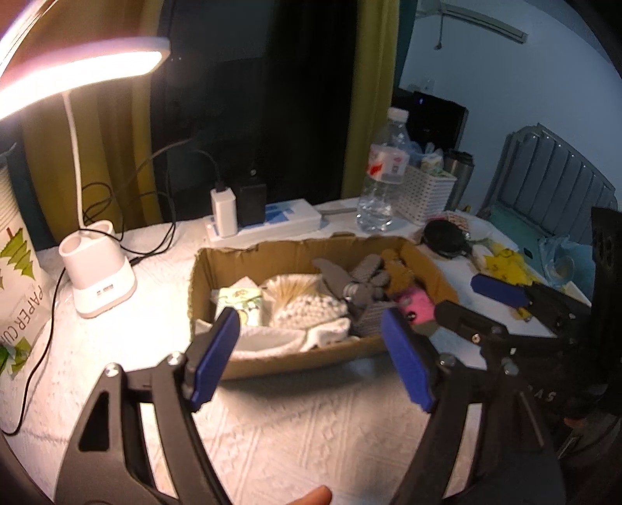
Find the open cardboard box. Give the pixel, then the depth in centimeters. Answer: <296, 357>, 16.4 centimeters
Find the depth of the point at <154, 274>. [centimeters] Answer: 27.6 centimeters
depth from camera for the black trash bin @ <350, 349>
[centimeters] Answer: not in this picture
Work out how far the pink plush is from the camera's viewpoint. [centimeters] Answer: 24.0 centimeters
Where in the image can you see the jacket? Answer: not found
